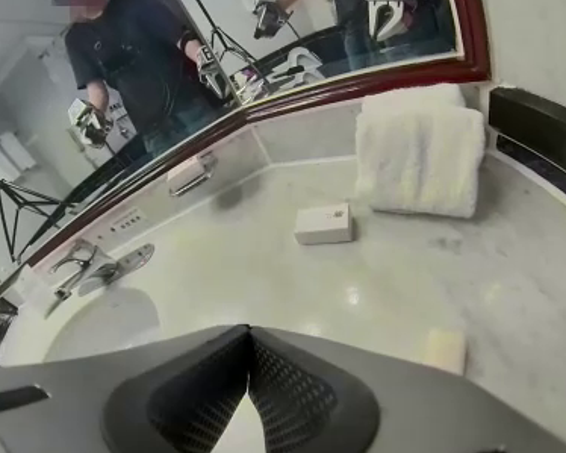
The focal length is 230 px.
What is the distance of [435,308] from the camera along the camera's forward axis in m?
0.18

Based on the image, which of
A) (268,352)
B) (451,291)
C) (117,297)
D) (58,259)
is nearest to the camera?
(268,352)

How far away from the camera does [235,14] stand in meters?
1.34

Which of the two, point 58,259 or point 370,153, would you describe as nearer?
point 370,153

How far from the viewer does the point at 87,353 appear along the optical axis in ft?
0.99

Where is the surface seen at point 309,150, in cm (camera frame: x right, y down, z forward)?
(5.0, -13.6, 40.2)

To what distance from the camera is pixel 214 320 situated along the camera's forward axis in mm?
267

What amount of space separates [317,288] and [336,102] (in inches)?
10.10

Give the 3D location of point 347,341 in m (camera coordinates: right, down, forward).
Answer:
(0.060, 0.104, 0.198)

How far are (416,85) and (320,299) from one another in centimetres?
28.0

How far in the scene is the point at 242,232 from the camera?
36.3cm

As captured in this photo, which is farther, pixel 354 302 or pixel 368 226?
pixel 368 226

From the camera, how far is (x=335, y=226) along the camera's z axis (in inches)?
10.41

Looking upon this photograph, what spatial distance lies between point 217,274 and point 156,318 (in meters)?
0.12

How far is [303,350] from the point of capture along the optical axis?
0.277 ft

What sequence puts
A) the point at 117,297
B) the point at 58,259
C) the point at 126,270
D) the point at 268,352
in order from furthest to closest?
the point at 58,259, the point at 126,270, the point at 117,297, the point at 268,352

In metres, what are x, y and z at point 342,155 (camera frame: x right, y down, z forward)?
(0.104, -0.120, 0.380)

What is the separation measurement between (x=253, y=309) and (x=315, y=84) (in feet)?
1.05

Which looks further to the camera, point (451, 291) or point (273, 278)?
point (273, 278)

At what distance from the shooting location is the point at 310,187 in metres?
0.37

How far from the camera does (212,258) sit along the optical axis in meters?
0.35

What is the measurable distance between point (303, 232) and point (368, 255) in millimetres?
79

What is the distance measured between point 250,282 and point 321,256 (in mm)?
95
